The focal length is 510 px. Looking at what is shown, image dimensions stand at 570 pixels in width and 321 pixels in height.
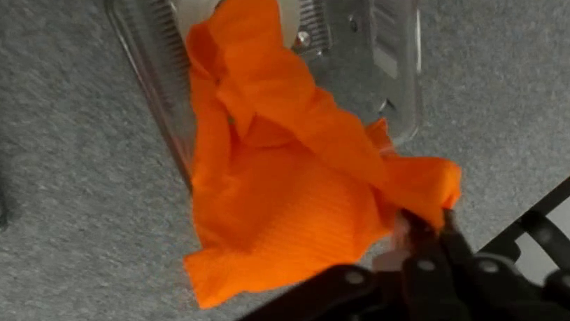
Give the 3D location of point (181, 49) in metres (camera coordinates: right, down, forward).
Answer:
(-0.047, -0.051, 0.247)

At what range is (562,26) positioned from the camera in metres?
0.318

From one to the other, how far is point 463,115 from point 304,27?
0.137 metres

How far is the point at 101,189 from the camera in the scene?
0.910 feet

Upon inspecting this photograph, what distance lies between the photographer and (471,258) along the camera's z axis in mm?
127

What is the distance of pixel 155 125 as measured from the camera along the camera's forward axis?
0.267m

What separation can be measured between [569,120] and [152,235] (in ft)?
1.017

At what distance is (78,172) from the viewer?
268 mm

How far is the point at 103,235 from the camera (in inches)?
11.56

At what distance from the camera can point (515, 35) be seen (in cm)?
31.0

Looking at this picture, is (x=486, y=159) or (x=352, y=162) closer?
(x=352, y=162)

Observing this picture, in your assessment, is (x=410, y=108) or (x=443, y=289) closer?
(x=443, y=289)

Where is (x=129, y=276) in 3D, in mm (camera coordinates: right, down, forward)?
(-93, 70, 317)

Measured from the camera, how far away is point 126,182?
0.280 m

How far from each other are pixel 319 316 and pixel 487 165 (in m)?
0.307

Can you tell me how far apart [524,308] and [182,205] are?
229mm

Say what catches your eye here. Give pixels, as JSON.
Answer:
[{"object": "small transparent plastic cup-like container", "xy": [349, 82]}, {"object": "floppy bright orange rubbery glove", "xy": [289, 200]}]

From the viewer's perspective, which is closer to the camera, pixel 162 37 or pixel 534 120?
pixel 162 37
